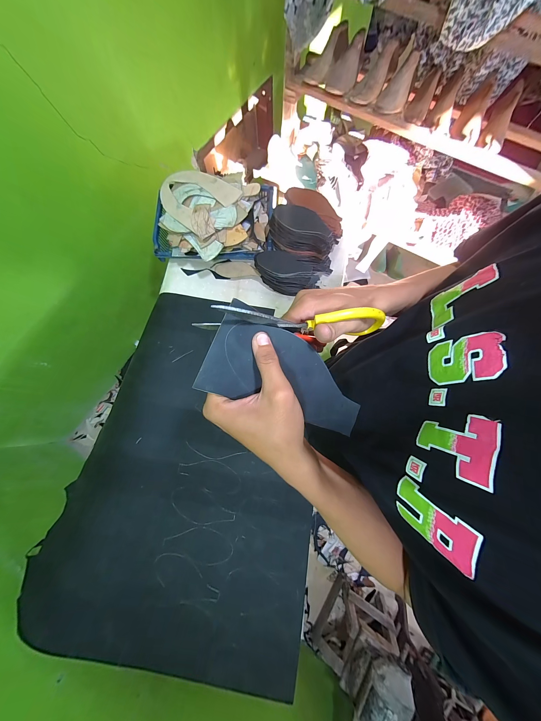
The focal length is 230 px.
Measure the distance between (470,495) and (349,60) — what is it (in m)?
1.238

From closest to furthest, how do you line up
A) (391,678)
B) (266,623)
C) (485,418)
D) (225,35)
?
(485,418)
(266,623)
(391,678)
(225,35)

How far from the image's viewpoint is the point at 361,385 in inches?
12.86

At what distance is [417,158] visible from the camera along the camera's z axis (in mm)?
941

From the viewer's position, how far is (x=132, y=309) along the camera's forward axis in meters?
1.249

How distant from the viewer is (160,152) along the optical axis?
38.55 inches

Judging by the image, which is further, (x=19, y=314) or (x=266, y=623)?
(x=19, y=314)

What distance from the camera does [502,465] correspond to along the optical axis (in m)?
0.155

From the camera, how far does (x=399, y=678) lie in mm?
720

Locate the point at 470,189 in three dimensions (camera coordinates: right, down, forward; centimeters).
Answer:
(83.8, -71.5, 97.4)

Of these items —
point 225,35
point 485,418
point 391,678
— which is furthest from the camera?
point 225,35

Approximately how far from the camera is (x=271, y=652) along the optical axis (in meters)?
0.540

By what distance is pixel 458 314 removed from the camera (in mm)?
223

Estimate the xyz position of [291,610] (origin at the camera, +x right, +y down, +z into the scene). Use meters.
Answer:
(0.051, 0.594, 0.554)

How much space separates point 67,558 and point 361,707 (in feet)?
3.221

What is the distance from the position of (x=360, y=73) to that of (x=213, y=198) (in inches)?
28.12

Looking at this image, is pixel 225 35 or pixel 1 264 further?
pixel 225 35

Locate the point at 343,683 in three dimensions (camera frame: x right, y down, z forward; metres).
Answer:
(0.259, 1.151, 0.830)

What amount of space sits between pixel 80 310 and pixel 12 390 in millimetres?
395

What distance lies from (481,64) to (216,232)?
0.991m

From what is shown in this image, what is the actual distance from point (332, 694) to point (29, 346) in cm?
181.9

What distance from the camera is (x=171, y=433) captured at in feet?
2.174

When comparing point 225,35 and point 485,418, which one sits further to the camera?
point 225,35
